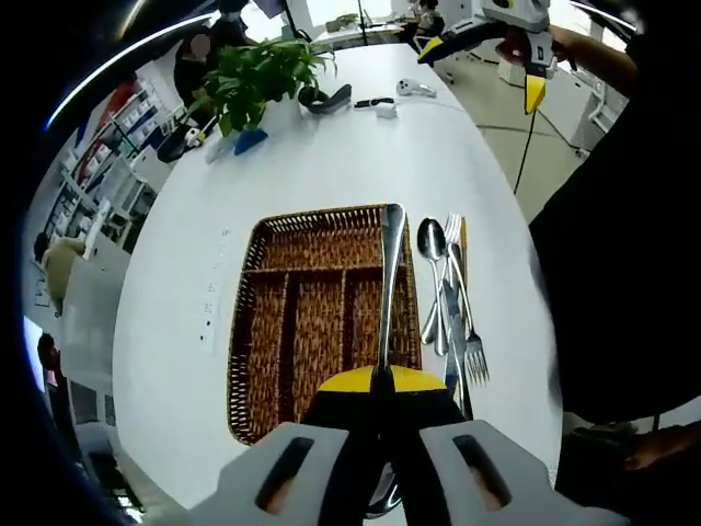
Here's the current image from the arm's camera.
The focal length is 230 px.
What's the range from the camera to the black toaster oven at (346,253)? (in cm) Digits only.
black toaster oven not found
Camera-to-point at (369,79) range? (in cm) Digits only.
68.4
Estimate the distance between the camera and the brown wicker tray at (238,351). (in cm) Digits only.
28.6
